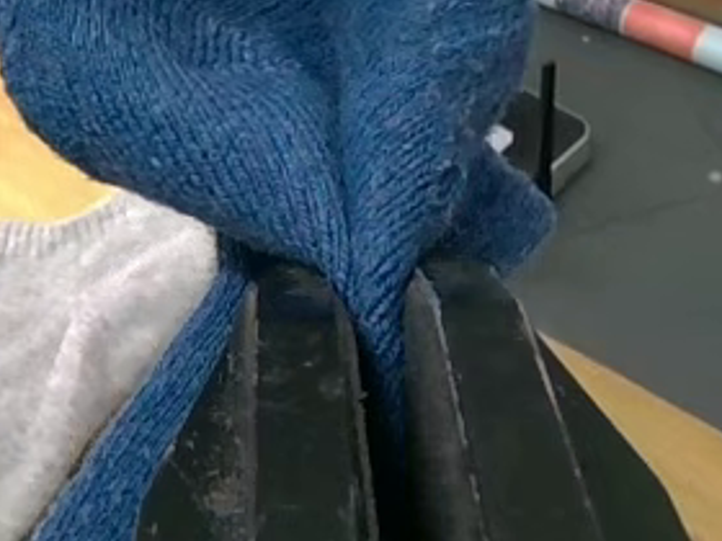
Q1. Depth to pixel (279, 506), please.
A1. Looks like 0.063 meters.

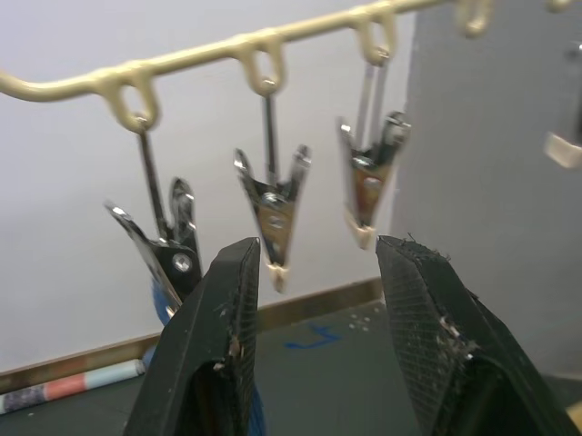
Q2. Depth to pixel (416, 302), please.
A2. Looks like 0.075 meters.

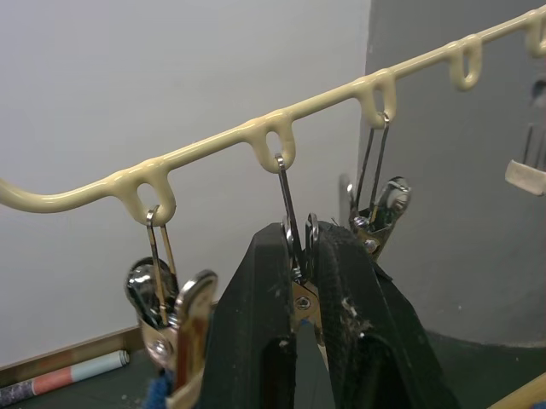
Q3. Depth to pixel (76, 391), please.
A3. Looks like 0.897 meters.

